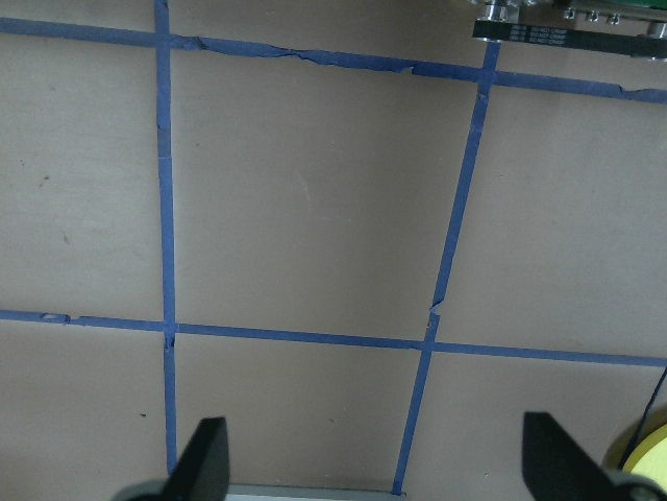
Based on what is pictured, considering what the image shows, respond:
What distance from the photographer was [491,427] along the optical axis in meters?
0.499

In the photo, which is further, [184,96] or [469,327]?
[469,327]

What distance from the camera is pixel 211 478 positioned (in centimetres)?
12.6

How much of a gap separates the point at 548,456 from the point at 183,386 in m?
0.407

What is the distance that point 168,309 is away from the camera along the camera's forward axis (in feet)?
1.429

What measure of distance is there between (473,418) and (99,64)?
46.3 centimetres

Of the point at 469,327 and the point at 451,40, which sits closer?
the point at 451,40

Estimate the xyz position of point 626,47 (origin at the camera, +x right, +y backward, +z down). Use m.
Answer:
(0.191, -0.317, -0.134)

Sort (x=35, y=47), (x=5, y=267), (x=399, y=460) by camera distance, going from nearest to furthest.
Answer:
1. (x=35, y=47)
2. (x=5, y=267)
3. (x=399, y=460)

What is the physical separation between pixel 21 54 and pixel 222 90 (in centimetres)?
14.7

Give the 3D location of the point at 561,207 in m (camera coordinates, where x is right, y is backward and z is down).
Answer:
(0.189, -0.408, -0.036)

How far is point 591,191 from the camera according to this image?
40.4cm

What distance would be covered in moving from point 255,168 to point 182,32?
11.0 centimetres

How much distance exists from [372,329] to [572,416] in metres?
0.237

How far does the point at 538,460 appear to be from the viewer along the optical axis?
0.433ft

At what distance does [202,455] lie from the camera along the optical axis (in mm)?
122

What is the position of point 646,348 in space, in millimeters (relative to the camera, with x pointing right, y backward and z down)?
(300, -467, 95)

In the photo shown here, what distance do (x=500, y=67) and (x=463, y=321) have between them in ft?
0.729

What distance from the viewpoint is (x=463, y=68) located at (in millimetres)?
363

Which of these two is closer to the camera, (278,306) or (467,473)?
(278,306)

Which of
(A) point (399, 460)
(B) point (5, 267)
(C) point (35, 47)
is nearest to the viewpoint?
(C) point (35, 47)

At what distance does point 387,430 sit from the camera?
0.497 meters

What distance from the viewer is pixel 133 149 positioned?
0.379 metres
